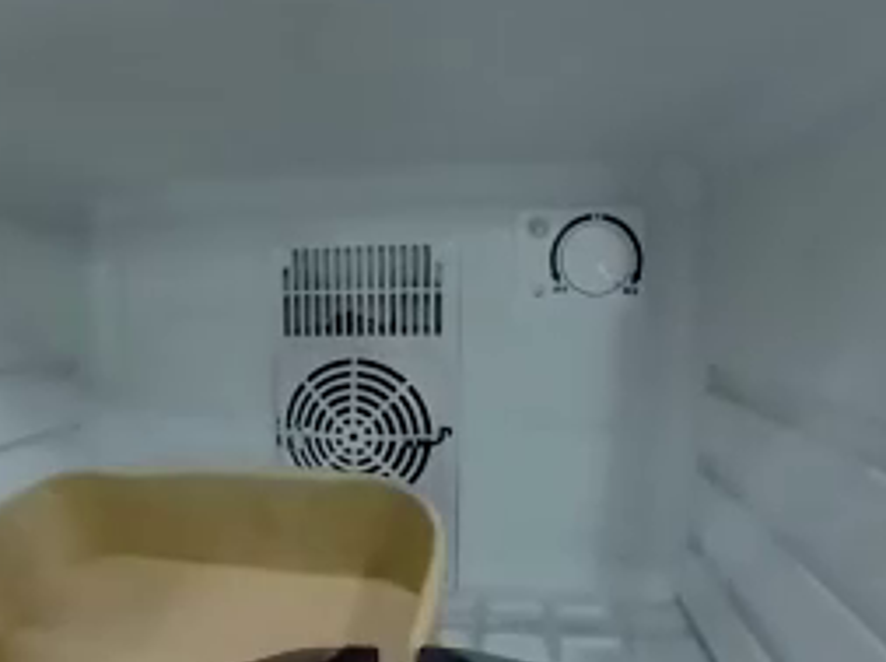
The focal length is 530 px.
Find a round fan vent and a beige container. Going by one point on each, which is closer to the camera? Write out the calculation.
Round fan vent: at (358, 411), depth ≈ 27.2 cm
Beige container: at (106, 579), depth ≈ 17.6 cm
Comparison: 17.6 < 27.2
Closer: beige container
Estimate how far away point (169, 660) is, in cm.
15.2
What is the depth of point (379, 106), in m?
0.174
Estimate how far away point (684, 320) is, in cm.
23.8
